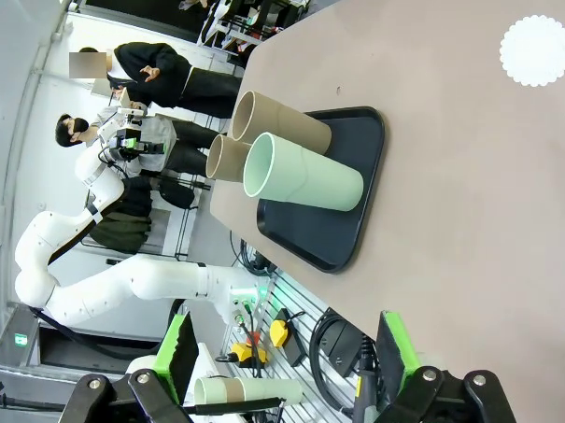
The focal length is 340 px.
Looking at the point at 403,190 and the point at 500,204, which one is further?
the point at 403,190

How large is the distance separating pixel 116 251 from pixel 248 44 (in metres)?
2.954

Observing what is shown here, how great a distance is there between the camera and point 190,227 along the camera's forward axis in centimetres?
456.0

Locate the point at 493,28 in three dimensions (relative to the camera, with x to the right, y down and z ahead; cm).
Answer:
(26.1, -22.9, 31.9)

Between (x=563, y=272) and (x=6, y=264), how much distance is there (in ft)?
15.727

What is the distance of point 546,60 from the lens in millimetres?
256

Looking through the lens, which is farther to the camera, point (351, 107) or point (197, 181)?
point (197, 181)

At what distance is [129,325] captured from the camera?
4.153 m

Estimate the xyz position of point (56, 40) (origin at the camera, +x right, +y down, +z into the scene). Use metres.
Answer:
(-2.704, -2.099, 3.080)

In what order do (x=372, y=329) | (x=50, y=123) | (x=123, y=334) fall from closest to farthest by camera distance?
(x=372, y=329) < (x=50, y=123) < (x=123, y=334)

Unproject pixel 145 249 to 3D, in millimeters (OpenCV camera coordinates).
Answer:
(-1838, 502, 4282)

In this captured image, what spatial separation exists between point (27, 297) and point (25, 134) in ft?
11.762

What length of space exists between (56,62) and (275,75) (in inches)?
150.03

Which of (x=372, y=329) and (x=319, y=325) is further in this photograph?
(x=319, y=325)

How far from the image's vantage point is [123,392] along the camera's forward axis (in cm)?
8.8

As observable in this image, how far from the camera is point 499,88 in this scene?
1.031 feet

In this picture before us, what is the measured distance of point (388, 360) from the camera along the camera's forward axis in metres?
0.115

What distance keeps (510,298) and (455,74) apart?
0.912 ft

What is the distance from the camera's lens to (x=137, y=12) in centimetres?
356.7

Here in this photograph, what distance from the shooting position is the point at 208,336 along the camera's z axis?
337.2 cm

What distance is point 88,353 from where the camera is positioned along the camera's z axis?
4476 millimetres

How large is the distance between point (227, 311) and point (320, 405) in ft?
1.362

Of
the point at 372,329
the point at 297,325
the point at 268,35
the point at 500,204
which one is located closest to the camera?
the point at 500,204
